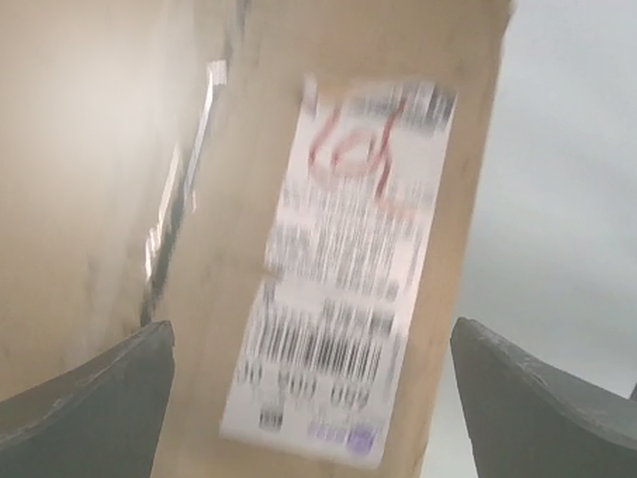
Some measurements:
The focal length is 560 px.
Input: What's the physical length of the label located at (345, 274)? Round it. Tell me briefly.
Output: Best guess, 0.12 metres.
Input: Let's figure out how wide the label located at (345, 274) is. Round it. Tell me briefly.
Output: About 0.05 metres.
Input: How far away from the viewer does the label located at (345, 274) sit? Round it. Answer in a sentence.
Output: I'd say 0.18 metres.
